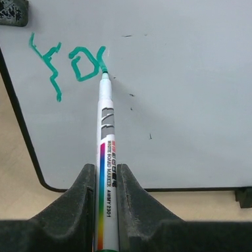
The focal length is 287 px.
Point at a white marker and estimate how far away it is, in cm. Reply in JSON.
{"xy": [106, 137], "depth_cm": 15.4}
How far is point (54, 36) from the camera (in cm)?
18.0
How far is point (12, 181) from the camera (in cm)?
33.0
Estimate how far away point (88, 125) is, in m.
0.239
